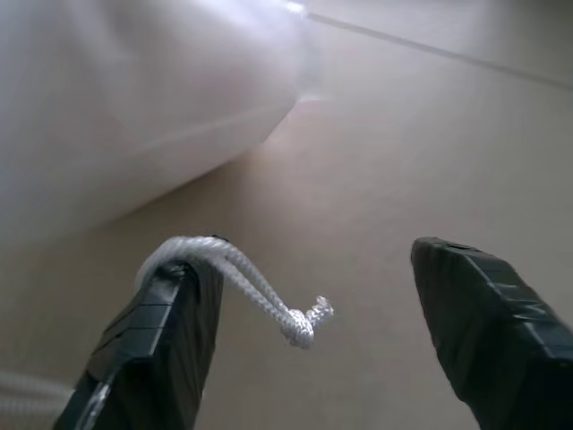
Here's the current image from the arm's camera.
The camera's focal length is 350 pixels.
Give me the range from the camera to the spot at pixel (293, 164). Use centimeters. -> about 19.6 cm
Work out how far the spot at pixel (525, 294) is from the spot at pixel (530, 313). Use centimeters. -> about 0.5 cm
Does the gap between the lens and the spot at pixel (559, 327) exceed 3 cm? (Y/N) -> Y
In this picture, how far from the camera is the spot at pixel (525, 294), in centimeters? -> about 6.4 cm
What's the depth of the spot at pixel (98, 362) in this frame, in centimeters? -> about 5.7 cm
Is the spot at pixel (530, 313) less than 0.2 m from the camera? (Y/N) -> Y
